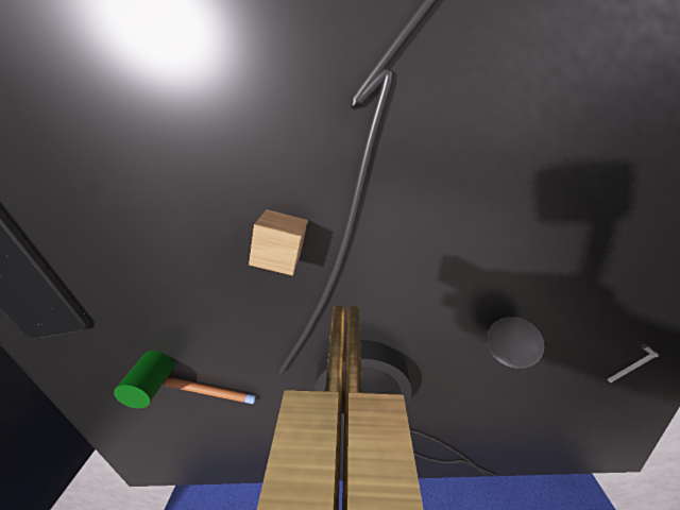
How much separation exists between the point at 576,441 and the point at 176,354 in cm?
47.6

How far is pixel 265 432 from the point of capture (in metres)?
0.365

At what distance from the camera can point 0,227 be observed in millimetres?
235

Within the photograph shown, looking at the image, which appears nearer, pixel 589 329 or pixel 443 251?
pixel 443 251

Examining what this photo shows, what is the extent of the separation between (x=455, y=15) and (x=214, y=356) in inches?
13.66

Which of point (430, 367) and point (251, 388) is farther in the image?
point (251, 388)

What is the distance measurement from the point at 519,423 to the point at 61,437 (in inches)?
26.82

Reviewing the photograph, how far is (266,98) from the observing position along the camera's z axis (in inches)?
7.53

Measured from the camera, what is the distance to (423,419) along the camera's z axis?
339 millimetres

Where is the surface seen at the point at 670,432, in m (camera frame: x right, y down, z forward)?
(1.762, 0.948, 1.532)

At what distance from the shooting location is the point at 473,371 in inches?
11.81

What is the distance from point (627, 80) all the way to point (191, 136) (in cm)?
28.6

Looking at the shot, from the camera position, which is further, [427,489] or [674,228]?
[427,489]

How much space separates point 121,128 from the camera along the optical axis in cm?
20.4

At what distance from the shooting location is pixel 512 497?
465 mm

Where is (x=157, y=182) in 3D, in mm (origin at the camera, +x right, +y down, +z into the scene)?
(-140, -56, 221)

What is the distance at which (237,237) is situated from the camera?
239 mm
